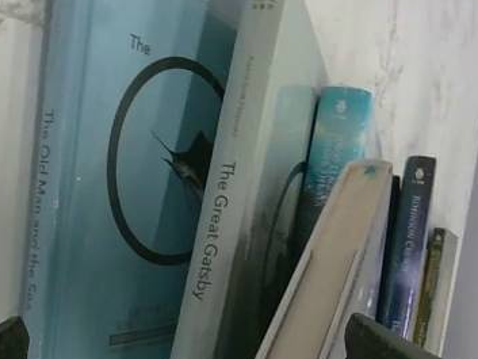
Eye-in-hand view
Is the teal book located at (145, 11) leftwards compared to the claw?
Yes.
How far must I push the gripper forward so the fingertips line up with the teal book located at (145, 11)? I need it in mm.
Something like 123mm.
